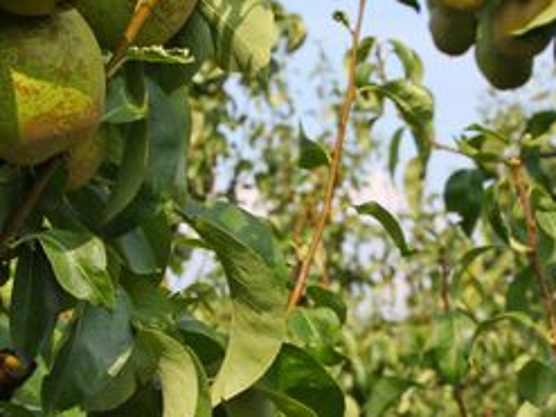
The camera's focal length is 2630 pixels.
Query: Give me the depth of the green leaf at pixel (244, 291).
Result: Looks like 135.4 cm.
